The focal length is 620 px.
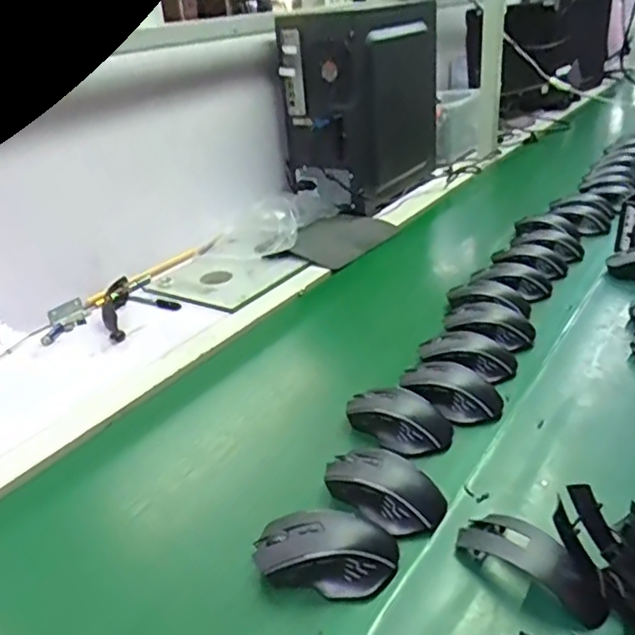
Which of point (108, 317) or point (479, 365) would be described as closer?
point (479, 365)

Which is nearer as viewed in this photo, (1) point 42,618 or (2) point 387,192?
(1) point 42,618

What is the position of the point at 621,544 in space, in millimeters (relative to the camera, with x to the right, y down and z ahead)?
(230, 172, 473)

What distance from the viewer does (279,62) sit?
1.205m

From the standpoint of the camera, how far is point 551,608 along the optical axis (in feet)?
1.551

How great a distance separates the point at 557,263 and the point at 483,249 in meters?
0.639

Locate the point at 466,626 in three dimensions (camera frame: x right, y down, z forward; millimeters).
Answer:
(108, 225, 454)

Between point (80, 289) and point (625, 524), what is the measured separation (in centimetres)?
83.8

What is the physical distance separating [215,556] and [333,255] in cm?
56.8

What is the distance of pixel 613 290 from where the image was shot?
92.5cm

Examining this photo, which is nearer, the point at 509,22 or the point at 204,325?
the point at 204,325

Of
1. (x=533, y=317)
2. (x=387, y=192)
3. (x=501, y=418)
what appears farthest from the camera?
(x=387, y=192)

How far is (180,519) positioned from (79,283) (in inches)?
20.20

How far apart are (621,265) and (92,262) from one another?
2.733 feet

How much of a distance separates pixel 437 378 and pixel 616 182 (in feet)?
2.544

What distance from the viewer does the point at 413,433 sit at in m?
0.639

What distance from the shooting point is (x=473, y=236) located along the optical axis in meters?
1.540

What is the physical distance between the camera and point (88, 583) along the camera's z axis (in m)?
0.624

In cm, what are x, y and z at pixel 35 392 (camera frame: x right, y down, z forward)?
(-36.3, 9.7, 80.0)

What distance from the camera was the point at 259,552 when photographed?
51.4 centimetres

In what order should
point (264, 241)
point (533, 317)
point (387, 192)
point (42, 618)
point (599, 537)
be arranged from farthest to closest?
1. point (387, 192)
2. point (264, 241)
3. point (533, 317)
4. point (42, 618)
5. point (599, 537)

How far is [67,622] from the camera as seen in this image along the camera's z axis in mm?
606

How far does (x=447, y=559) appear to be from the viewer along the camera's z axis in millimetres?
511
